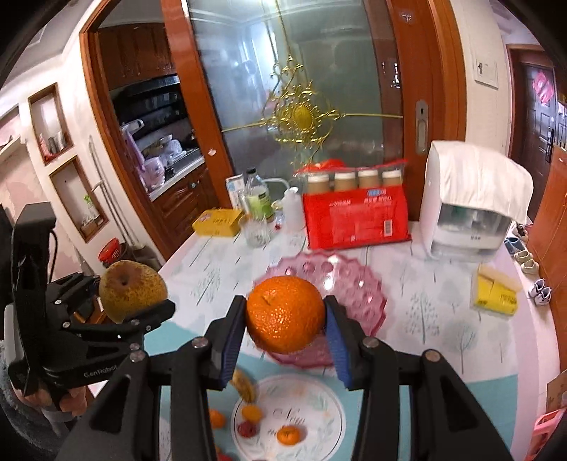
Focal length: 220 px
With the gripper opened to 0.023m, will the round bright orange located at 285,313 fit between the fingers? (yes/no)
No.
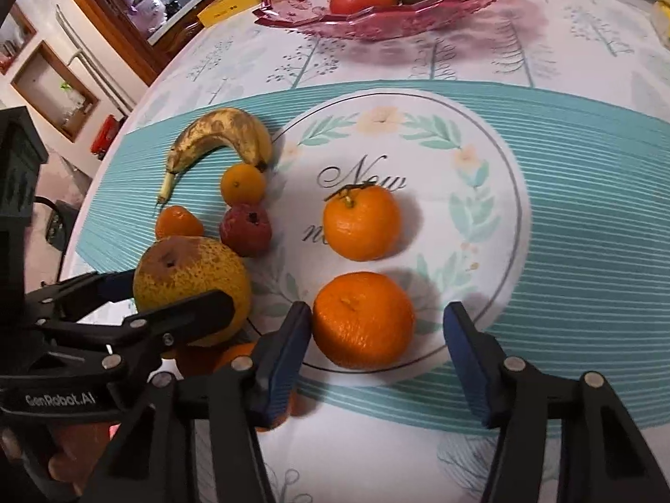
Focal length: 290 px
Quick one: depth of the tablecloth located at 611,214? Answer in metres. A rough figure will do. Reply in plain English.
Around 0.13m.
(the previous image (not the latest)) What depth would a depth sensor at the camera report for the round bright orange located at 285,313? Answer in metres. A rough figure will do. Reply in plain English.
It's 0.10m away.
